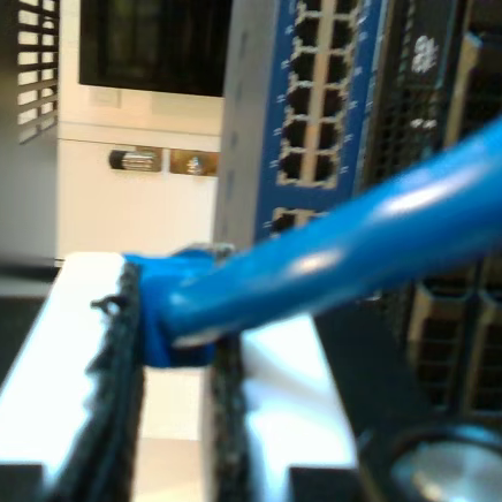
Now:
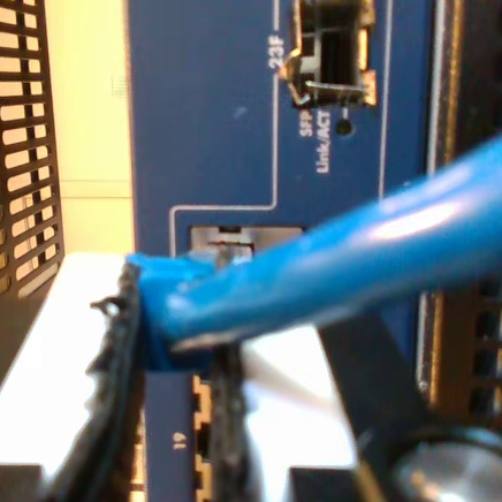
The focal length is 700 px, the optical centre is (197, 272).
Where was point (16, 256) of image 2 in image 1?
[43, 111]
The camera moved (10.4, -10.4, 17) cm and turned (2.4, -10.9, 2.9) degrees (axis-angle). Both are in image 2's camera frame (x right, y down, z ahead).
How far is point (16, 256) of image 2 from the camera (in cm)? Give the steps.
In image 1: (43, 111)
Lens distortion: small
With the camera's turn undone = (43, 111) rotated by (-2.4, 10.9, -2.9) degrees = (172, 150)
Shift in x = 172 - 16 = 156 px
Pixels from centre = 172 - 197 = -25 px
Depth = (focal length · move right - pixels from centre · move ahead) / shift = (700 · 10.4 - (-25) · 17) / 156 = (7280 - (-425)) / 156 = 7705 / 156 = 49.4 cm
